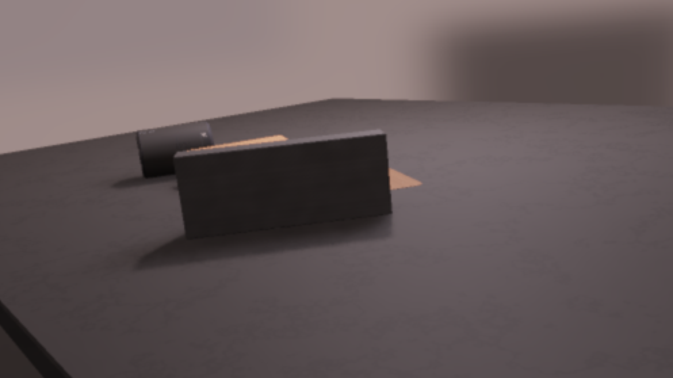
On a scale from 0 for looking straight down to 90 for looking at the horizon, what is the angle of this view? 77°.
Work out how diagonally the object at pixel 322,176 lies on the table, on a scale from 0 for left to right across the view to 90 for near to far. 7°.
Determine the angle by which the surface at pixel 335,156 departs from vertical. 0°.
